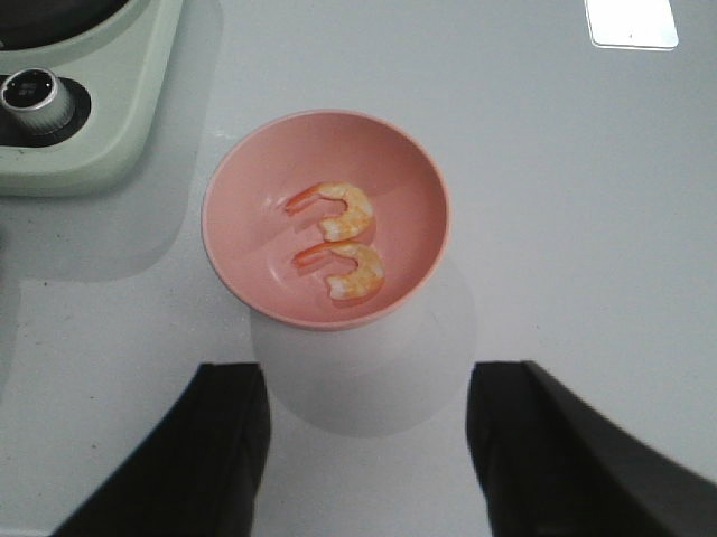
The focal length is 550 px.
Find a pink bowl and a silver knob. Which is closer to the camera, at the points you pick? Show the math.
Pink bowl: at (303, 150), depth ~ 34.0 cm
Silver knob: at (36, 97), depth ~ 30.3 cm
Comparison: 30.3 < 34.0
Closer: silver knob
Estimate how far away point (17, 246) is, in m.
0.353
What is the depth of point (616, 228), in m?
0.364
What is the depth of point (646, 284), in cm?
34.8
